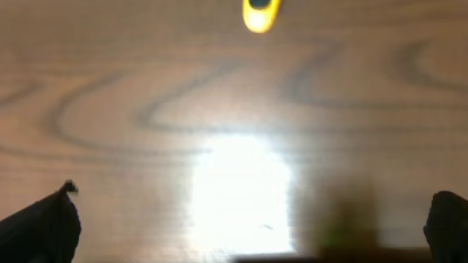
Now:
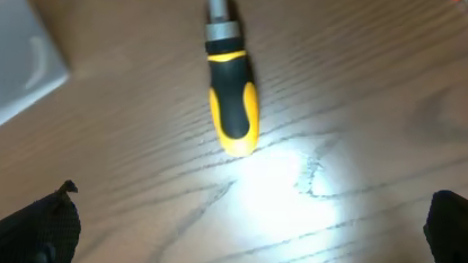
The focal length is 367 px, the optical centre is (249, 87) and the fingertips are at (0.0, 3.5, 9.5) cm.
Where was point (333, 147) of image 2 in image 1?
[324, 58]
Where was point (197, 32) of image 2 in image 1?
out of view
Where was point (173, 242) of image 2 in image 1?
[169, 100]
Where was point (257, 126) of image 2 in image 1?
[277, 8]
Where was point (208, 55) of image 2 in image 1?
out of view
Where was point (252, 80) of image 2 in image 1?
out of view
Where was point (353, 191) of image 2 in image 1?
[327, 104]
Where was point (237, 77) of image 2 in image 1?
out of view
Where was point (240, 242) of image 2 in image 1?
[223, 118]
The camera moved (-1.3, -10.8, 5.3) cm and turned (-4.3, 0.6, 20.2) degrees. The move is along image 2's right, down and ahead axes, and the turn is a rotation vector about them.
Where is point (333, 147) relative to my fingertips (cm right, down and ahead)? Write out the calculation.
Match in image 1: (324, 58)
Lens distortion: small
Corrected for the turn = (324, 58) rotated by (4.3, -0.6, -20.2) degrees = (301, 7)
Shift in y = 7 - 147 = -140 px
Pixels from centre = 7 - 87 = -80 px
Depth = (focal length * move down - pixels from centre * move ahead) / shift = (367 * (-10.8) - (-80) * 5.3) / (-140) = (-3963.6 - (-424)) / (-140) = -3539.6 / (-140) = 25.3 cm
Right of the camera = (x - centre x) * depth / focal length = (333 - 249) * 25.3 / 367 = 5.8 cm
Down from the camera = (y - centre y) * depth / focal length = (147 - 87) * 25.3 / 367 = 4.1 cm
From the fingertips = (right, down, depth) - fingertips = (5.8, 4.1, 25.3) - (0.0, 3.5, 9.5) = (5.8, 0.6, 15.8) cm
Is that point where the fingertips would close? no
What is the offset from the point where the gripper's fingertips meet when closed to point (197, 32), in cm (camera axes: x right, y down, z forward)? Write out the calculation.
Match in image 1: out of view, so can't triangulate
Depth by eye ≈ 23.9 cm
Right of the camera = (x - centre x) * depth / focal length = (197 - 249) * 23.9 / 367 = -3.4 cm
Down from the camera = (y - centre y) * depth / focal length = (32 - 87) * 23.9 / 367 = -3.6 cm
From the fingertips = (right, down, depth) - fingertips = (-3.4, -3.6, 23.9) - (0.0, 3.5, 9.5) = (-3.4, -7.1, 14.4) cm
Is that point where the fingertips would close? no
